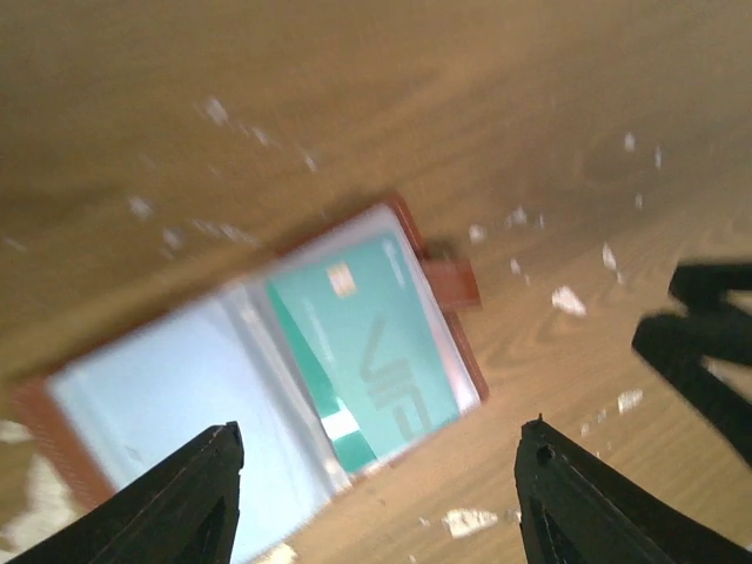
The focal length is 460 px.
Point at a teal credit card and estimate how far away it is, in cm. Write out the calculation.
Position in the image: (350, 314)
Opposite edges: (328, 256), (404, 446)
Span in pixels = √((404 - 328)² + (446 - 256)²) = 205 px
Real span ≈ 8.5 cm
Distance = focal length × real span / span in pixels = 460 × 8.5 / 205 = 19.1 cm
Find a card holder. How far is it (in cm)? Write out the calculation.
Position in the image: (337, 358)
Opposite edges: (218, 289), (327, 501)
Span in pixels = √((327 - 218)² + (501 - 289)²) = 238 px
Real span ≈ 9.5 cm
Distance = focal length × real span / span in pixels = 460 × 9.5 / 238 = 18.4 cm
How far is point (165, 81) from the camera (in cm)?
16.4
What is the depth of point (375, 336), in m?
0.181
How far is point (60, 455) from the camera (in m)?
0.158
